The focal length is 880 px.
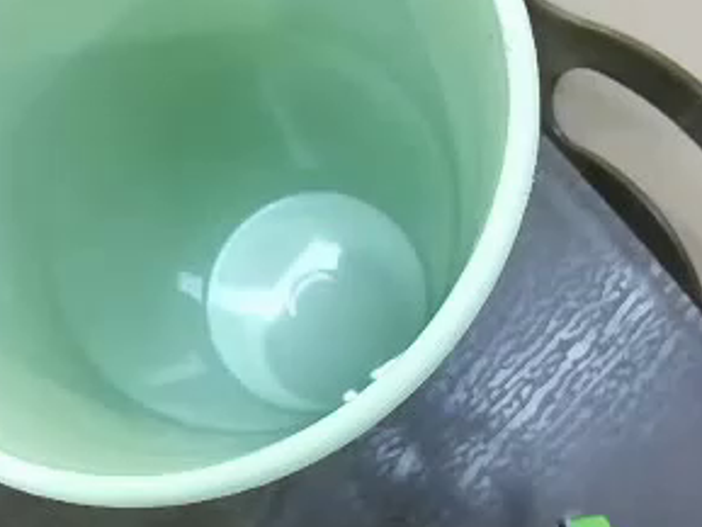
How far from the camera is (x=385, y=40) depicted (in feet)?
0.471

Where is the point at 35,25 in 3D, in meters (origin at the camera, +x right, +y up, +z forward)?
(-0.047, 0.036, 0.124)

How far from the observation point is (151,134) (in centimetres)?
16.9

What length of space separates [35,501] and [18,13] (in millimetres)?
157

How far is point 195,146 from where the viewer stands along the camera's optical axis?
0.607ft

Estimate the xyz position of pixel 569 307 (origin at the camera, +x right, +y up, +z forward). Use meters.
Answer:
(0.061, -0.012, 0.241)

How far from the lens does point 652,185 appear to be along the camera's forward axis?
0.259 m

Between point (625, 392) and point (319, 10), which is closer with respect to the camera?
point (319, 10)

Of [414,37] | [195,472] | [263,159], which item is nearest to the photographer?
[195,472]

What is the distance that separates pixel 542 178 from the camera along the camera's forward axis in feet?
0.823

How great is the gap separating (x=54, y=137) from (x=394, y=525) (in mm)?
142

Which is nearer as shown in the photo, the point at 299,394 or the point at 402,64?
the point at 402,64

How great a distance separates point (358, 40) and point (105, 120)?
4.8cm

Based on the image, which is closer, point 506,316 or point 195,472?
point 195,472

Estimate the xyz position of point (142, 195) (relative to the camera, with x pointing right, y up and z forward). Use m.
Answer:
(-0.044, 0.014, 0.180)

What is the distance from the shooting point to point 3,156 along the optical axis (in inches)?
5.19

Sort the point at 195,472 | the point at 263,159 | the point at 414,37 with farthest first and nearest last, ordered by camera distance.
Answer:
the point at 263,159 > the point at 414,37 > the point at 195,472

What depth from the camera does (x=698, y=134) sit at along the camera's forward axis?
24.6 centimetres

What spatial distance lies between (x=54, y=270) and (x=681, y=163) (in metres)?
0.193

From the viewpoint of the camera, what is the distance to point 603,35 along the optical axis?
25.2cm

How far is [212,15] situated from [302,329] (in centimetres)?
9.9

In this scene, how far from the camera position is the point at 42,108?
0.449 ft

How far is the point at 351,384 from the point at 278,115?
7.3cm
